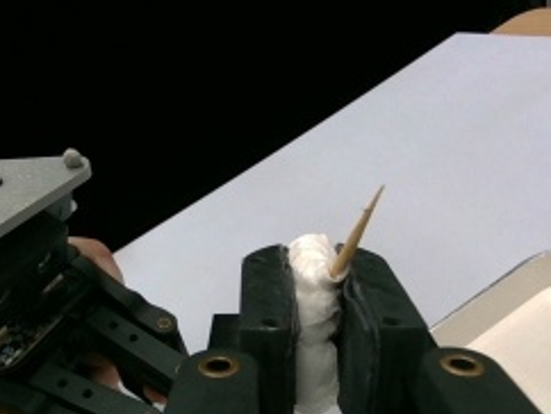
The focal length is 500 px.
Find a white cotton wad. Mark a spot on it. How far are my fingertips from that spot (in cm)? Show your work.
Where the fingertips would meet: pixel (304, 285), depth ≈ 11.2 cm
White cotton wad: pixel (313, 315), depth ≈ 9.7 cm
Forward = object depth − fingertip depth = 9.7 − 11.2 = -1.5 cm
Right of the fingertips ≈ 0.0 cm
Down from the fingertips ≈ 0.5 cm
Straight-line distance = √(forward² + right² + down²) = √((-1.5)² + 0.0² + 0.5²) = 1.6 cm
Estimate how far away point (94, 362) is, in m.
0.199
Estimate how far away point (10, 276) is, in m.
0.163
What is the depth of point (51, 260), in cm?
18.0
